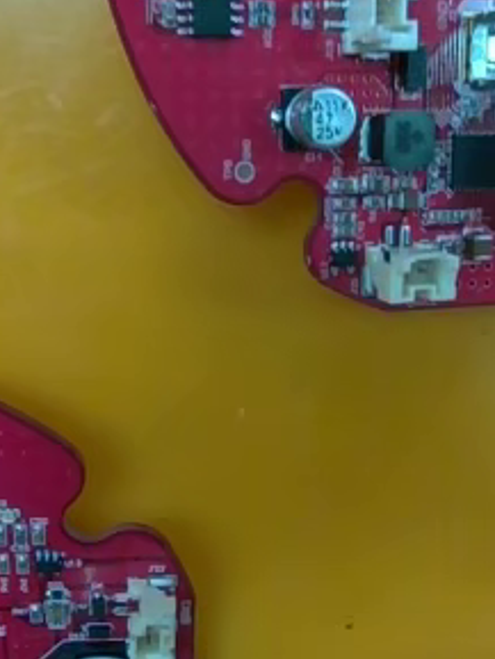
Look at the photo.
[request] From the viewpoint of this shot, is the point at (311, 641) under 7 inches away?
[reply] Yep
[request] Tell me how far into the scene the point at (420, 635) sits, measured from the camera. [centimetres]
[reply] 12.9
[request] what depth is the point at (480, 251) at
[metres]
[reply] 0.105
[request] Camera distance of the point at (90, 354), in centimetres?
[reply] 11.4
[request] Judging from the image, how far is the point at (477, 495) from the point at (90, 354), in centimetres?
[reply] 5.7
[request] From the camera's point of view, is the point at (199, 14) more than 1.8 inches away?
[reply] Yep
